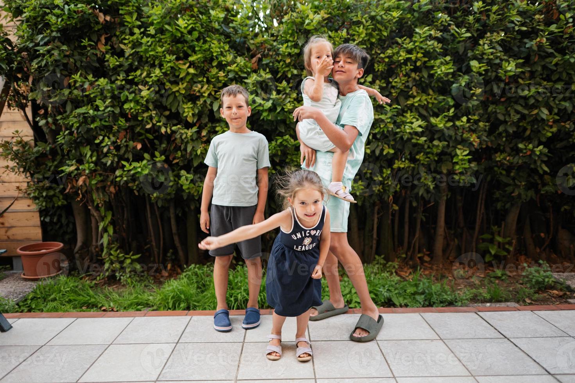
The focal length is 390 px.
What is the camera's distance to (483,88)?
370 cm

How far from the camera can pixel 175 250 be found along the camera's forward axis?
438 centimetres

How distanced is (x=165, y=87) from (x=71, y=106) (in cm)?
95

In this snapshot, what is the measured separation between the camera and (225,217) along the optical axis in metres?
3.01

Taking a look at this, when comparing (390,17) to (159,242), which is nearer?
(390,17)

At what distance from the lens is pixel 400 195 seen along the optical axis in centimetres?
418

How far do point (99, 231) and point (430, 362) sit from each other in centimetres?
345

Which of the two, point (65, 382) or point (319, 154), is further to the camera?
point (319, 154)

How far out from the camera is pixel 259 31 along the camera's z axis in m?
3.72

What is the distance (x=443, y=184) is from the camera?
397 centimetres

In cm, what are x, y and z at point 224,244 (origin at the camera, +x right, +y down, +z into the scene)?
(-38, 31, 231)

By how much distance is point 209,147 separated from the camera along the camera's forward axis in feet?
11.4

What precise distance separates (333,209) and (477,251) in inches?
98.7

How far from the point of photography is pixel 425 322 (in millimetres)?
3053

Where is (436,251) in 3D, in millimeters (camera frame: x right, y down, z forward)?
(1676, 670, 4352)

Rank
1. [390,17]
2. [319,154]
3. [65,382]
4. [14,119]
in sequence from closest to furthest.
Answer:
[65,382]
[319,154]
[390,17]
[14,119]

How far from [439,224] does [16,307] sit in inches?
167

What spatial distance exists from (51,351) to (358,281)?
2.20 metres

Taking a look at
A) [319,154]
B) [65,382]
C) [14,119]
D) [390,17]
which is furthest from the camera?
[14,119]

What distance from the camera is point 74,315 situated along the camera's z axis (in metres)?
3.26

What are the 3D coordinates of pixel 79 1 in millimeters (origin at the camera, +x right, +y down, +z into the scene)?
(-1905, -1737, 3543)

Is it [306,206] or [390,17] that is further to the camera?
[390,17]

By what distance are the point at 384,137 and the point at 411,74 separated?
633mm
